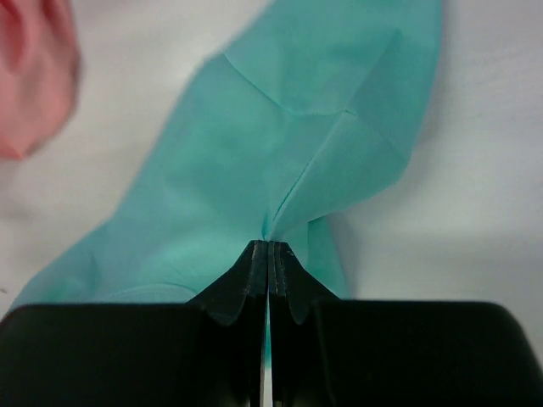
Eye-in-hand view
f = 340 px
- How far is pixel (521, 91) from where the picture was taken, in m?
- It's about 0.189 m away.
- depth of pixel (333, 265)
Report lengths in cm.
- About 24.6 cm.
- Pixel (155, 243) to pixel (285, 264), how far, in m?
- Looks like 0.207 m.
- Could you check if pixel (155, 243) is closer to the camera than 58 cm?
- yes
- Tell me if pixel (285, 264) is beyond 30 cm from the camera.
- no
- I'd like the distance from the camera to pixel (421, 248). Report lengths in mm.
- I'd say 231 mm.
